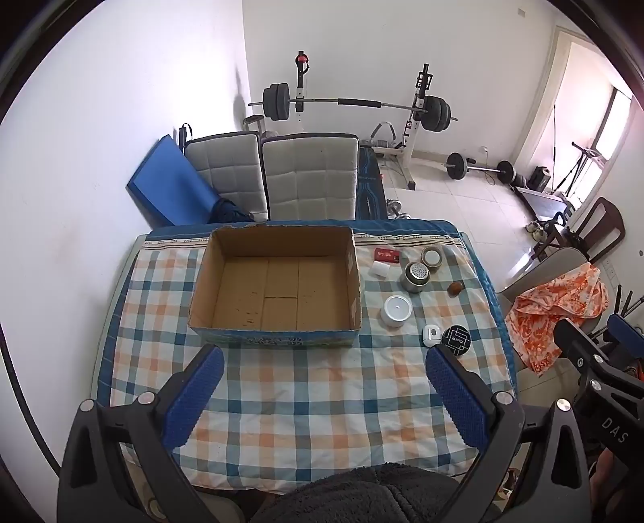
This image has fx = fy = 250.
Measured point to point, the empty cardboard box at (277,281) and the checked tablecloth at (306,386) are 26.1 cm apart.
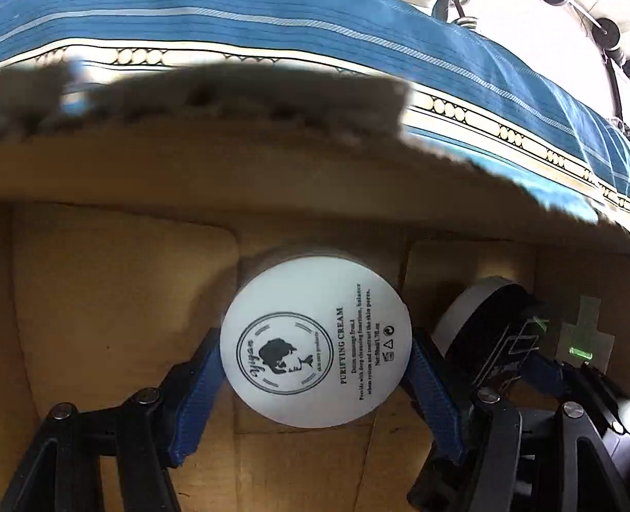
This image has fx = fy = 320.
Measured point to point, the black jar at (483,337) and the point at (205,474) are 16.3 cm apart.
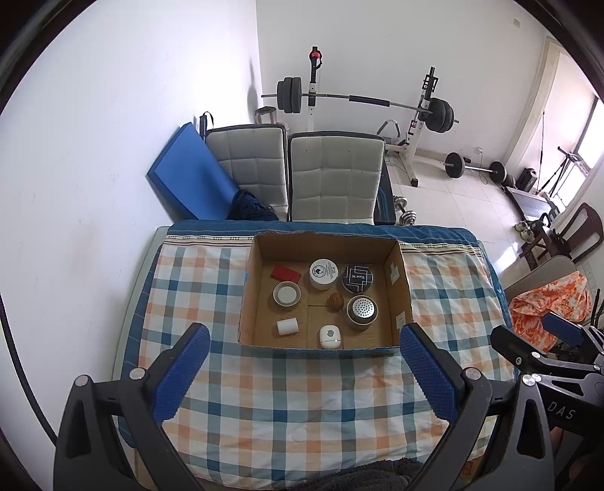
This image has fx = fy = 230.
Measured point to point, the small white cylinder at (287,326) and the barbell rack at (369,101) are 181.5 cm apart.
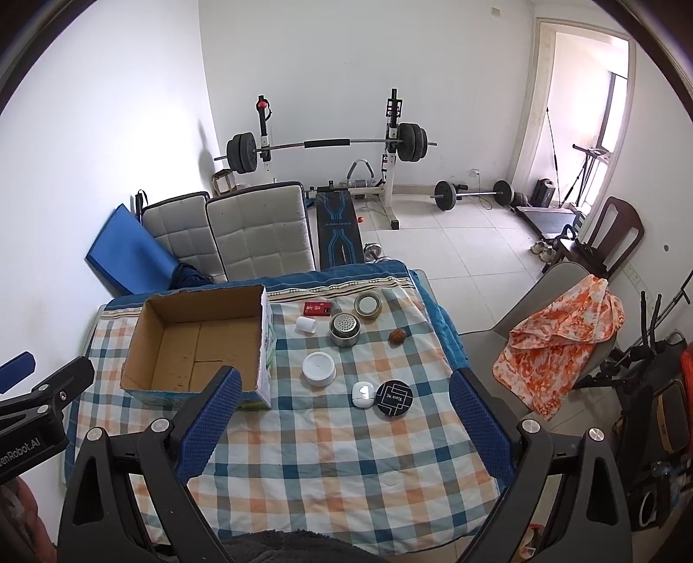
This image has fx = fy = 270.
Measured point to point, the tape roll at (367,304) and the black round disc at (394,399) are 24.2 cm apart.
